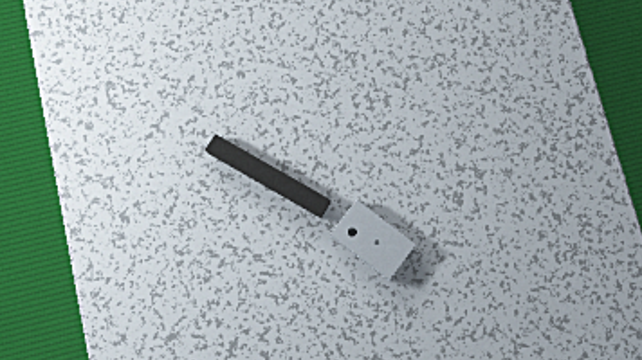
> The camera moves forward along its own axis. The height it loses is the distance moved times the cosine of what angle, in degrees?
10
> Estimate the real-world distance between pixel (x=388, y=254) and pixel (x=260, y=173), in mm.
135
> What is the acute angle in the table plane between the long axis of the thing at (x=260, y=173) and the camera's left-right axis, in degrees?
30
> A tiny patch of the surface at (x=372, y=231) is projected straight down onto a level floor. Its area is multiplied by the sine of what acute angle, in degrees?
89
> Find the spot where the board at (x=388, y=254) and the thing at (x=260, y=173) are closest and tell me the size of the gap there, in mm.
16
